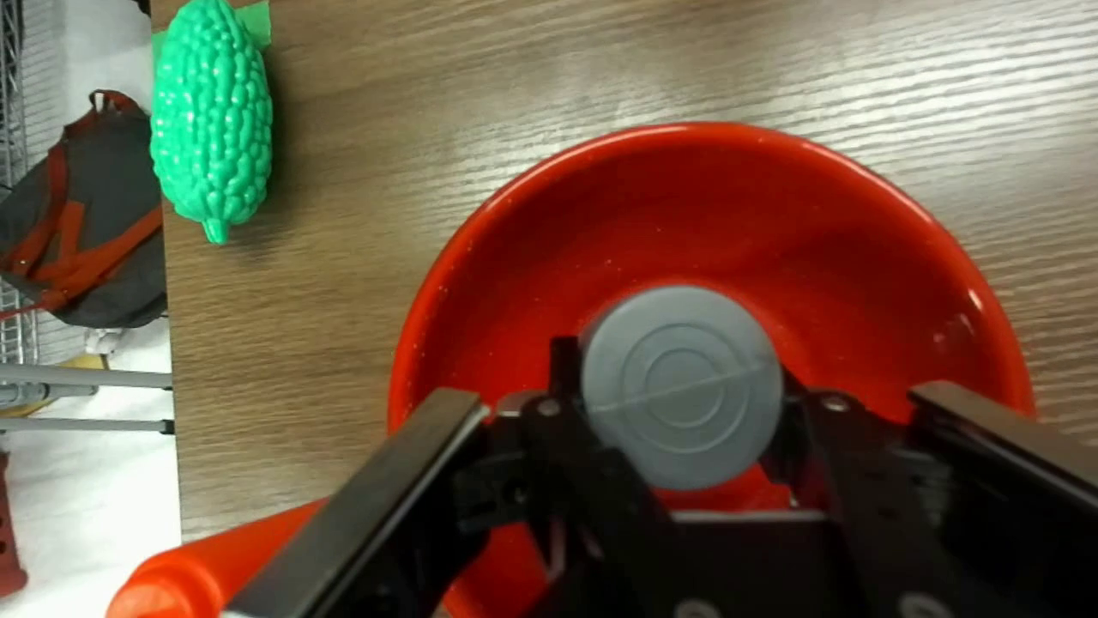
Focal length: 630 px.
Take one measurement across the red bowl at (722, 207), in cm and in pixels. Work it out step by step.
Actual size ≈ 14.1 cm
Opposite edges: (425, 279), (976, 269)
Apparent size = √((976 - 425)² + (279 - 269)²) = 551 px
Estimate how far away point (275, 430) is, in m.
0.247
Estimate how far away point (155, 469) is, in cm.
104.2
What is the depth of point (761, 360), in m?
0.136
